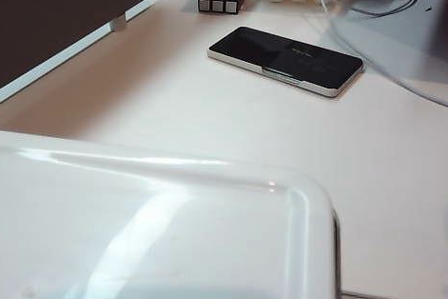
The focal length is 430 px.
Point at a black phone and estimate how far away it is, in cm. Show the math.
Location: (317, 69)
Opposite edges: (224, 37), (352, 80)
Size in pixels = √((352 - 224)² + (80 - 37)²) = 135 px
Real size ≈ 15.7 cm
Distance = focal length × real size / size in pixels = 430 × 15.7 / 135 = 50.0 cm
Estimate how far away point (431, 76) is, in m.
0.453
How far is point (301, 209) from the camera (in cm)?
13.9
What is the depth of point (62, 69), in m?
0.517
